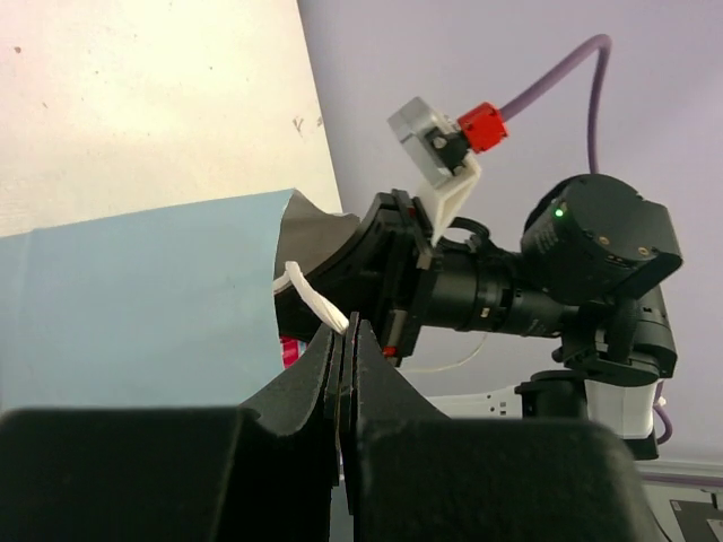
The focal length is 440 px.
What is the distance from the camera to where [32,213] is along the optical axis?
1.237ft

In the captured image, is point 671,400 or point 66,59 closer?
point 66,59

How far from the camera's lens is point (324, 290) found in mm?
272

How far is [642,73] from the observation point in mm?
678

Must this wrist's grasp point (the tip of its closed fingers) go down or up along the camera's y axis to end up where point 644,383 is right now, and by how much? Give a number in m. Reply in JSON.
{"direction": "down", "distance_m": 0.049}

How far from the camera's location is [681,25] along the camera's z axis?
64.5cm

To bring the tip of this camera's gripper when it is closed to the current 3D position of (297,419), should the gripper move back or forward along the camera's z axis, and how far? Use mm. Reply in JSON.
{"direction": "back", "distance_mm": 78}

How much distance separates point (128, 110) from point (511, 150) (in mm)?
601

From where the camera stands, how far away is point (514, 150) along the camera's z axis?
0.780 metres

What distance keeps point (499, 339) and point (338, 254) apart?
0.683 m

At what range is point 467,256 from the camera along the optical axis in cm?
27.7

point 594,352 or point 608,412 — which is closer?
point 594,352

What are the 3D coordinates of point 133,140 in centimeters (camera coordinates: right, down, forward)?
(-25.5, -14.5, 47.4)

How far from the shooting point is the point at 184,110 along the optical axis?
1.784ft

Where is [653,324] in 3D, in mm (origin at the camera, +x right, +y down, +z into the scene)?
(186, 33, 285)

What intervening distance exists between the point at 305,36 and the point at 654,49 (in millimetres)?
614

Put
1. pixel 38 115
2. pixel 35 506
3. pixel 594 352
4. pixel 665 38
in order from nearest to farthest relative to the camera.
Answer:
pixel 35 506, pixel 594 352, pixel 38 115, pixel 665 38

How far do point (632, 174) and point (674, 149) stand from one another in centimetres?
6.7

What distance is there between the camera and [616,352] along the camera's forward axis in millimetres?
277

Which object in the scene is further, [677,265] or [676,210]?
[676,210]

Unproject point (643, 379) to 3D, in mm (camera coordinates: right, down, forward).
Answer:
(184, 71, 291)

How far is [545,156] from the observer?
76.1 centimetres

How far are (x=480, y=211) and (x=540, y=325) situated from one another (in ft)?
1.874

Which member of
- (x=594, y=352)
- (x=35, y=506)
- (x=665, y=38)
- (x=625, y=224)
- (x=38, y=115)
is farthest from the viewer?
(x=665, y=38)

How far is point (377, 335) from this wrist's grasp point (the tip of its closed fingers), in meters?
0.130

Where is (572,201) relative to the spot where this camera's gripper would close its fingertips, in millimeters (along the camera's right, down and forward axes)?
(116, -63, 83)

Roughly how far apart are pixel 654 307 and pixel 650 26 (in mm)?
591
